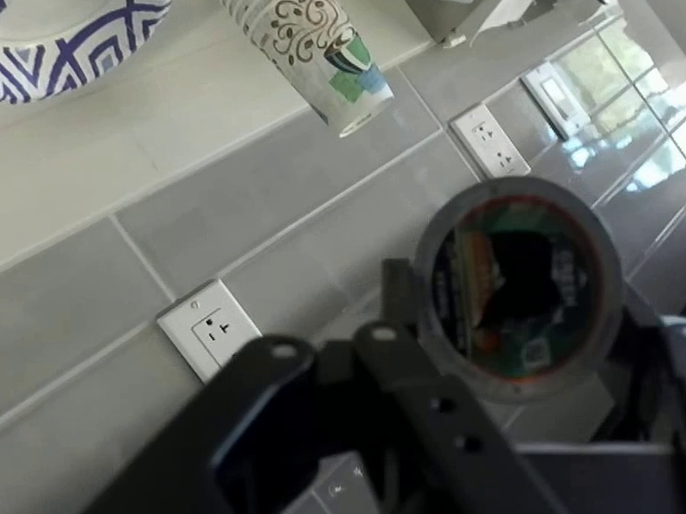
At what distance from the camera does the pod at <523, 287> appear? 148 mm
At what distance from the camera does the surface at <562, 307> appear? 145 mm
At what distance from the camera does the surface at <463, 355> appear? 148 mm
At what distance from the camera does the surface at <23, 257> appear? 529 mm
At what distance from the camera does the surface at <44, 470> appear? 492 mm
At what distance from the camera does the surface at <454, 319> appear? 150 mm
